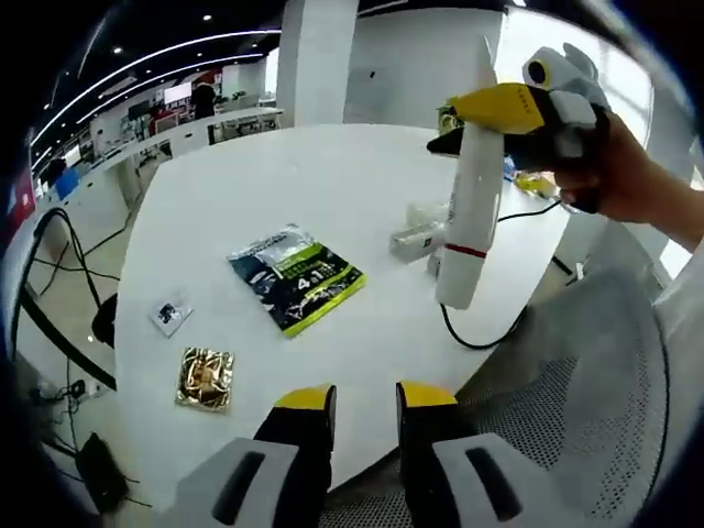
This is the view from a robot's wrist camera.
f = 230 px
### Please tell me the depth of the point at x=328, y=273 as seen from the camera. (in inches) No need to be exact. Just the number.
11

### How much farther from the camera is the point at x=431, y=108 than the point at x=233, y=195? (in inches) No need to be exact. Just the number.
68

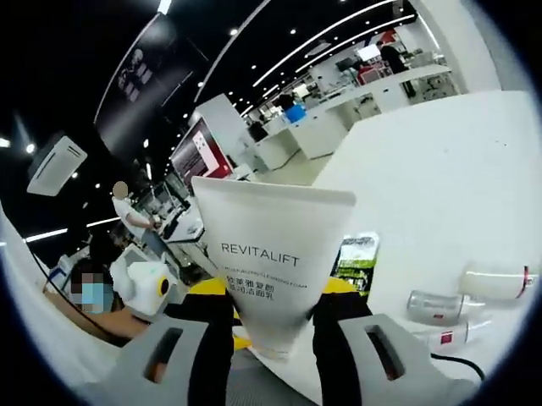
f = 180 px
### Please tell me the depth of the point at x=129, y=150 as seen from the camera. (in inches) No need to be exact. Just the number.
22

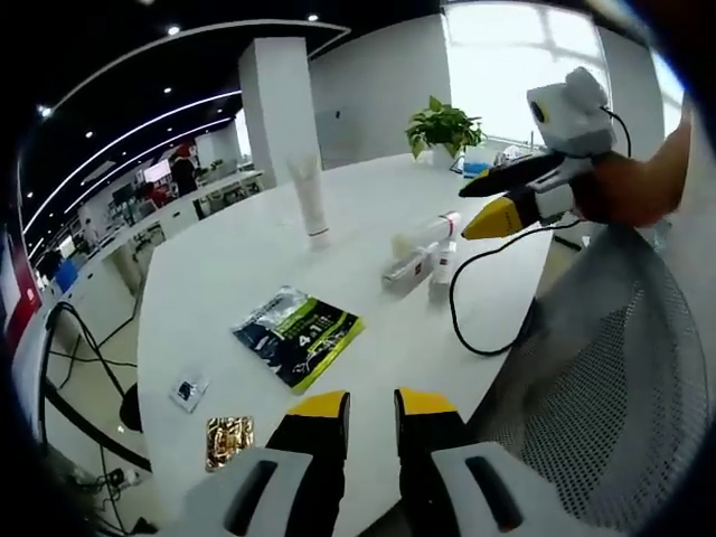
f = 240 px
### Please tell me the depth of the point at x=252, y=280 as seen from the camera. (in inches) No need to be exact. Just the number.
15

